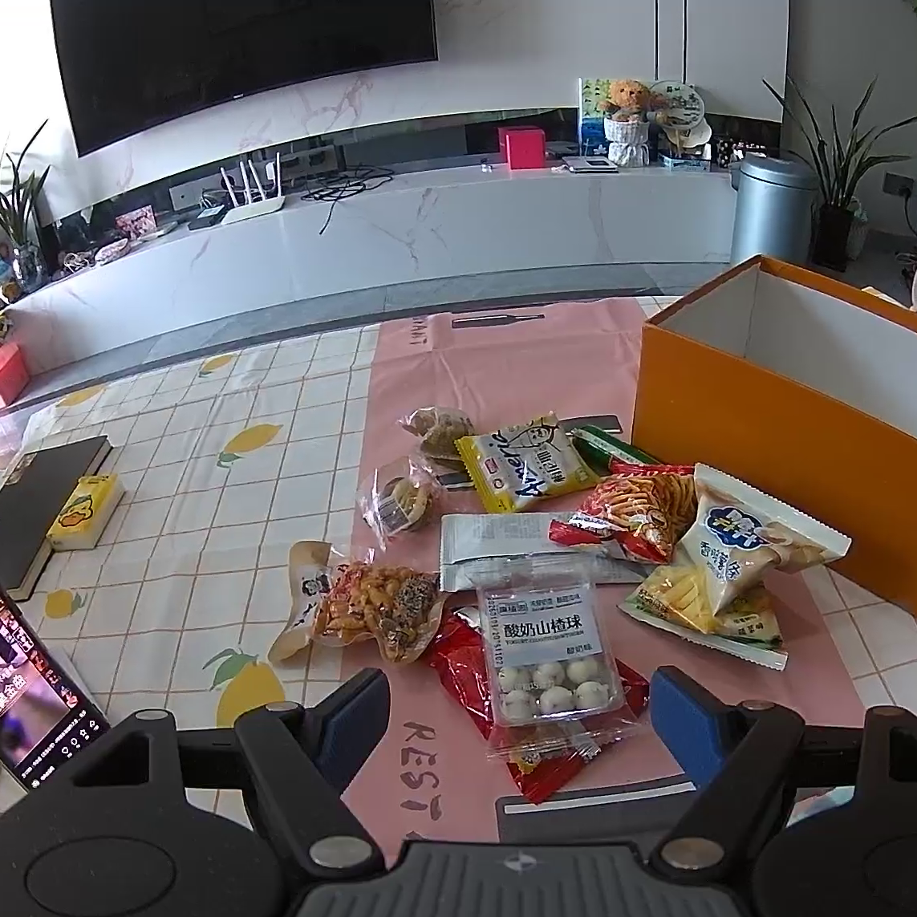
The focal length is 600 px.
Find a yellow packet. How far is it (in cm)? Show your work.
Location: (523, 465)
Opposite edges: (473, 480), (573, 447)
Size in the image = sqrt((573 - 473)^2 + (480 - 447)^2) = 105 px
Actual size ≈ 7.7 cm
Distance from the camera = focal length * actual size / size in the image = 600 * 7.7 / 105 = 44.0 cm
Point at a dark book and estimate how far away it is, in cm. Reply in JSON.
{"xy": [10, 533], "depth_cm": 41.2}
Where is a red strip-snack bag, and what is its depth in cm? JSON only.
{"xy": [456, 653], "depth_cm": 31.7}
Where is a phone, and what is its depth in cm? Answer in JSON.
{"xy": [50, 708], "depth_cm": 25.3}
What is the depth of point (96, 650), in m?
0.342
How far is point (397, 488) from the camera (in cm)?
39.4
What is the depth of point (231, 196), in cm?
155.9
